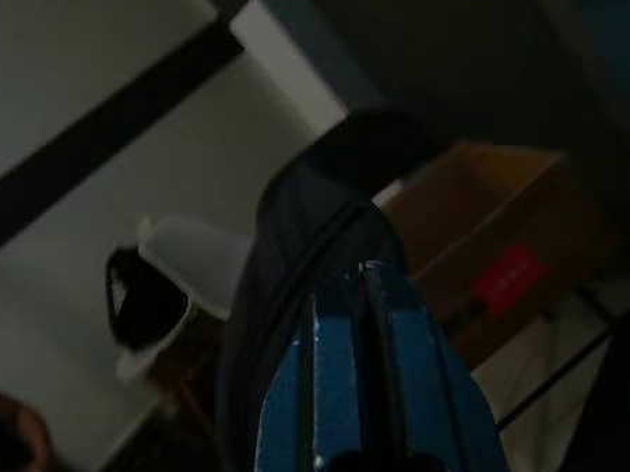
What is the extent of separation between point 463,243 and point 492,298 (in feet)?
0.299

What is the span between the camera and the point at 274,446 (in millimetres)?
74

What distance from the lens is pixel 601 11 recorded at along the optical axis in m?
0.933

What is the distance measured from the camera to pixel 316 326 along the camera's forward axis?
0.266ft

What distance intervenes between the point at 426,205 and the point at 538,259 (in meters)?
0.238

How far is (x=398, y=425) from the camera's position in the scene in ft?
0.227

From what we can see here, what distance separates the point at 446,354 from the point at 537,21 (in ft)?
3.243

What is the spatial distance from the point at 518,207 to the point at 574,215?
0.089m

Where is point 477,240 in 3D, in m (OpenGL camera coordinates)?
(0.212, -0.006, -0.741)

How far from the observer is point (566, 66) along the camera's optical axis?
0.945 metres

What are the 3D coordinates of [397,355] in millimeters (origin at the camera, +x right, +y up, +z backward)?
(11, -16, -75)

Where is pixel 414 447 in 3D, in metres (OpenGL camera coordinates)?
(0.012, -0.025, -0.067)

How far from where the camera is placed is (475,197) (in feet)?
3.164

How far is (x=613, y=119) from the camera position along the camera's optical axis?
979 millimetres

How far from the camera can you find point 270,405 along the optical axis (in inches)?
3.05

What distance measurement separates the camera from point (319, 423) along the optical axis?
70mm
